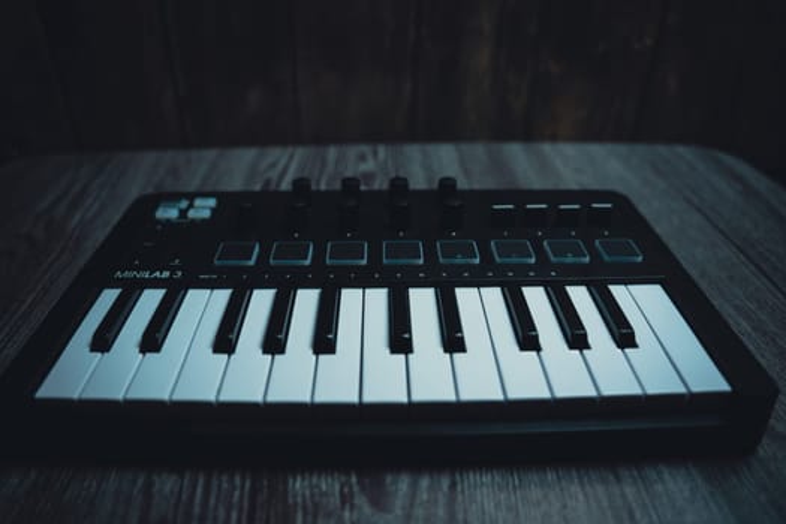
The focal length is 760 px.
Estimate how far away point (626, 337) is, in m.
0.403
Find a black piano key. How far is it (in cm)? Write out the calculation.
Pixel: (449, 321)
Opposite edges: (443, 286), (455, 352)
Span in pixels = √((455 − 443)² + (352 − 286)²) = 67 px
Real span ≈ 3.6 cm
Depth = focal length × real span / span in pixels = 760 × 3.6 / 67 = 40.8 cm
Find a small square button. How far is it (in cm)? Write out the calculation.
Pixel: (619, 250)
Opposite edges: (595, 246), (643, 256)
Span in pixels = √((643 − 595)² + (256 − 246)²) = 49 px
Real span ≈ 3.0 cm
Depth = focal length × real span / span in pixels = 760 × 3.0 / 49 = 46.5 cm
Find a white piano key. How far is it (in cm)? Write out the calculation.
Pixel: (379, 355)
Opposite edges: (372, 289), (387, 403)
Span in pixels = √((387 − 372)² + (403 − 289)²) = 115 px
Real span ≈ 5.9 cm
Depth = focal length × real span / span in pixels = 760 × 5.9 / 115 = 39.0 cm
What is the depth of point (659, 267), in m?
0.457
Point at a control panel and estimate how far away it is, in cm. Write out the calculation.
Pixel: (384, 235)
Opposite edges: (110, 240), (653, 235)
Span in pixels = √((653 − 110)² + (240 − 235)²) = 543 px
Real span ≈ 34.4 cm
Depth = focal length × real span / span in pixels = 760 × 34.4 / 543 = 48.1 cm
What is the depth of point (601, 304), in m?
0.427
